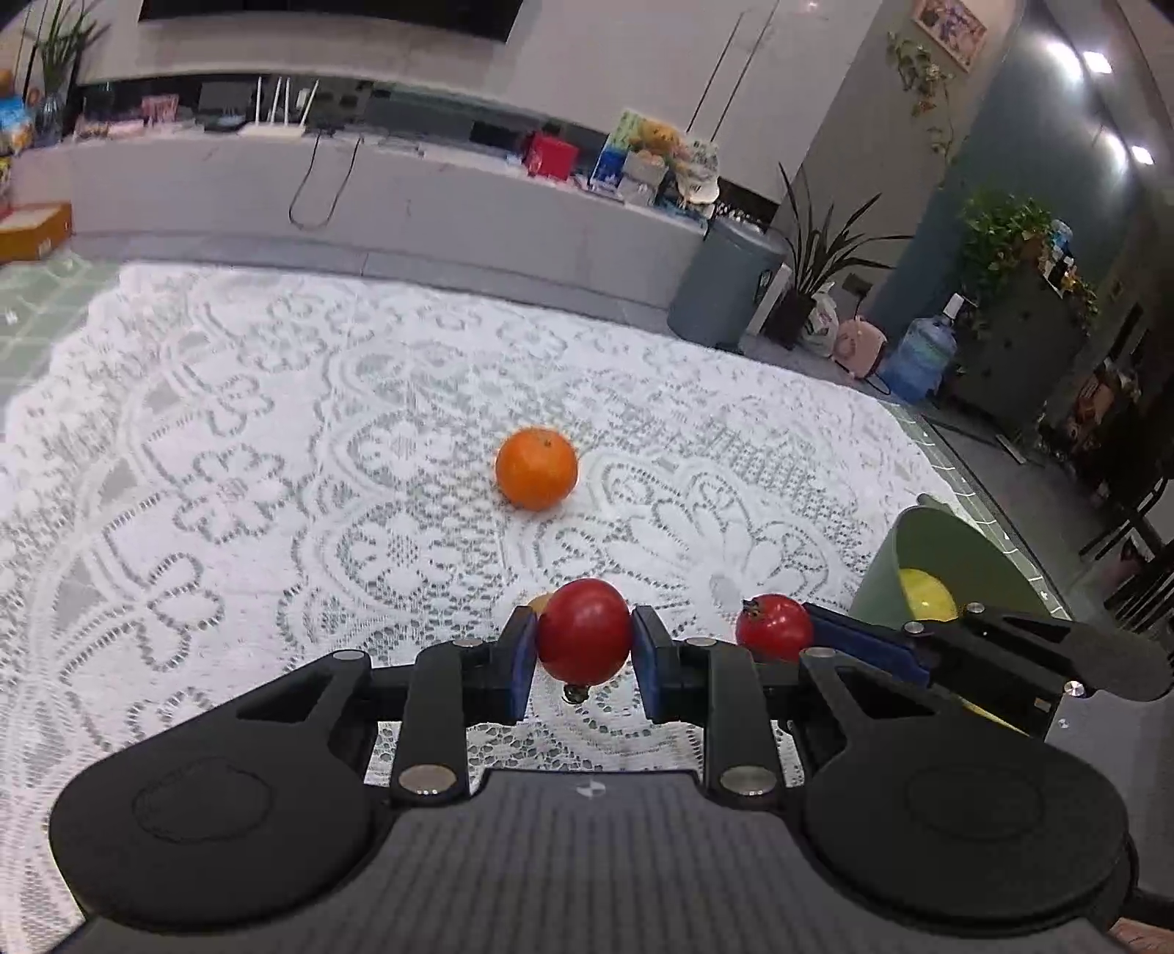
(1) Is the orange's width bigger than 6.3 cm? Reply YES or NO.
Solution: NO.
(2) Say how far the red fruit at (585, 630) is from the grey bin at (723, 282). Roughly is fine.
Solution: 161 cm.
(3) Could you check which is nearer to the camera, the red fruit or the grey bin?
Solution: The red fruit.
